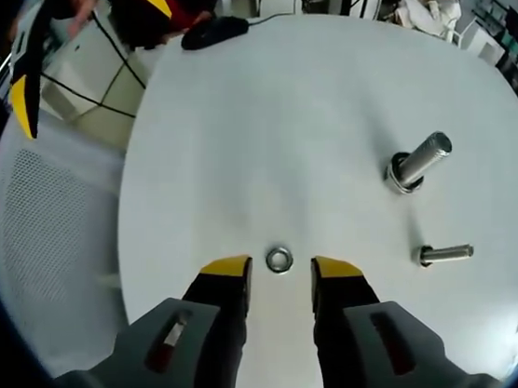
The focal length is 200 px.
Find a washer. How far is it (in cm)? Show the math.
Position in the image: (279, 259)
Edges: (265, 260), (293, 260)
Apparent size = 293 − 265 = 28 px
True size ≈ 1.9 cm
Distance = focal length × true size ÷ apparent size = 200 × 1.9 ÷ 28 = 13.6 cm
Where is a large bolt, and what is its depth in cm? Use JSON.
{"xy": [416, 161], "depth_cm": 11.2}
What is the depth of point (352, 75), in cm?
20.5
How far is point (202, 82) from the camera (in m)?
0.211
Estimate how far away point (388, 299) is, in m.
0.114
